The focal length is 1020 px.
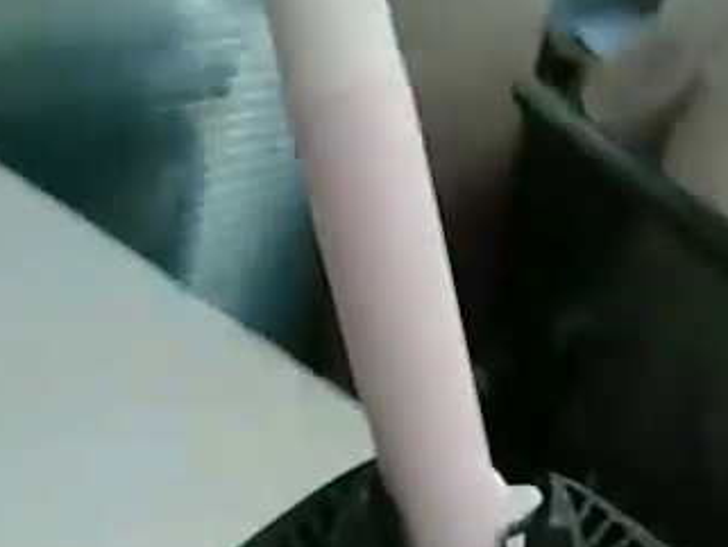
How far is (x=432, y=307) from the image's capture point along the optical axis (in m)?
0.126

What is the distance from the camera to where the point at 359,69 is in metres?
0.121

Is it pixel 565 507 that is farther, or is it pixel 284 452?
pixel 284 452

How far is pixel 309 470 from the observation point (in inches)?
22.76

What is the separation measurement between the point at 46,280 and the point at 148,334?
7.5cm

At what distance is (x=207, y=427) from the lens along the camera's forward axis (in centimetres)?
58.9

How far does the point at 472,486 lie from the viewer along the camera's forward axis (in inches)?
5.10

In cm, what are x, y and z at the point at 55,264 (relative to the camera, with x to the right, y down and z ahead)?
(-19.3, -0.4, 69.2)

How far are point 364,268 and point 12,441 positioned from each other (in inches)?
18.27

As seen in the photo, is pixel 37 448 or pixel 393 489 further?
pixel 37 448

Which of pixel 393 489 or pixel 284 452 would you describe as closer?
pixel 393 489

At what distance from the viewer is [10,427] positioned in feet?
1.815

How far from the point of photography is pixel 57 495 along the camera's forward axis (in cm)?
52.1

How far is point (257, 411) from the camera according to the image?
611 mm

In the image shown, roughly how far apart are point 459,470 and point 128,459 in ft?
1.475

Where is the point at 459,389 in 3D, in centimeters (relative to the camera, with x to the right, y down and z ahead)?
(1.2, 1.5, 12.9)

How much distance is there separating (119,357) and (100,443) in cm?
7.7
